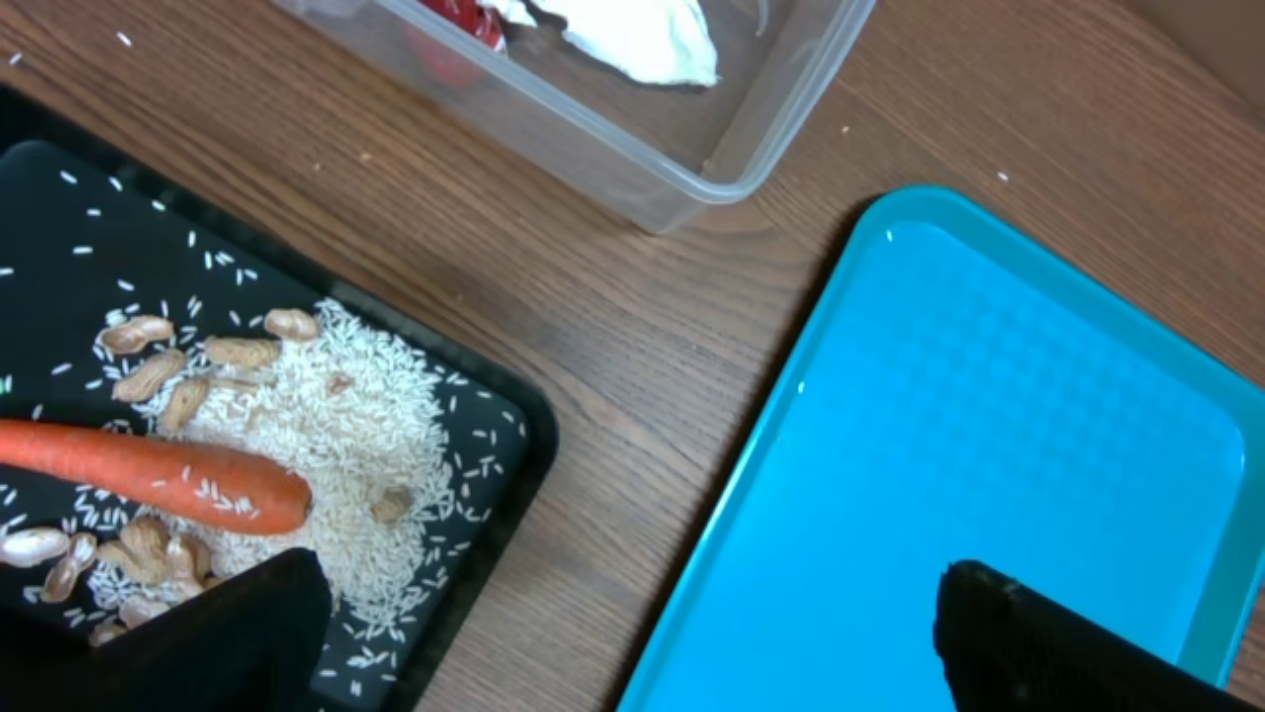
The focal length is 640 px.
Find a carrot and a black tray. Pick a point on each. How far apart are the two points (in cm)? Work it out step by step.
Carrot: at (161, 475), depth ≈ 25.0 cm
Black tray: at (58, 258), depth ≈ 26.6 cm
Gap across the image ≈ 10.4 cm
Depth gap = 26.6 - 25.0 = 1.6 cm
Total distance = √(gap across the image² + depth gap²) = √(10.4² + 1.6²) = 10.5 cm
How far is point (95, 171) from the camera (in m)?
0.270
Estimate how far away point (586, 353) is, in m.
0.310
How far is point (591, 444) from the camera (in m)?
0.307
